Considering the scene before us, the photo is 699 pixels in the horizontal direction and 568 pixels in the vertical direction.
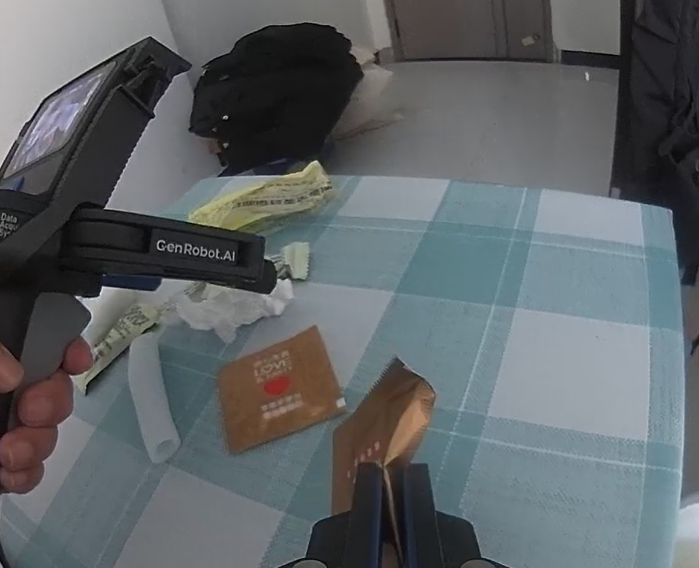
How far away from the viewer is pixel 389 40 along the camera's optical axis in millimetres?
2367

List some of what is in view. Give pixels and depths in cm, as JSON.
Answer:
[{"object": "crumpled brown wrapper", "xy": [385, 425], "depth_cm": 12.0}, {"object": "tissue", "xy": [228, 305], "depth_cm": 27.2}, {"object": "checked table", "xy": [534, 314], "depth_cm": 23.8}, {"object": "sachet", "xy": [277, 386], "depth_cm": 23.9}]

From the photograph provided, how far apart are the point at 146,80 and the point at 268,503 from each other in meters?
0.191

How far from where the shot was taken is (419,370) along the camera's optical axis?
229 mm

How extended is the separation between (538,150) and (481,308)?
1228mm

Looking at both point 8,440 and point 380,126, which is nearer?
point 8,440

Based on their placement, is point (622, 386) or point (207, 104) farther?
point (207, 104)

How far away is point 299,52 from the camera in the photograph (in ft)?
3.757

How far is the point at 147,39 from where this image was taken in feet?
0.553

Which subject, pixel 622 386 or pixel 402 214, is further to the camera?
pixel 402 214

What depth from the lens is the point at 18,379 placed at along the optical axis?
13.2 centimetres

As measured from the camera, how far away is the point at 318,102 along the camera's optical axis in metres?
1.146

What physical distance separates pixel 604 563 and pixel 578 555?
11 millimetres

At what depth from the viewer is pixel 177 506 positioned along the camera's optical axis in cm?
20.1

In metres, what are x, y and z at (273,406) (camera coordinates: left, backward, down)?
(0.039, -0.230, 0.061)

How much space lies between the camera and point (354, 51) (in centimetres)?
146.4

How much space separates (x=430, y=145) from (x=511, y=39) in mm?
1198

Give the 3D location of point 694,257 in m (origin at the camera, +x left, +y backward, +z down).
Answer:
(-0.371, -0.414, -0.043)
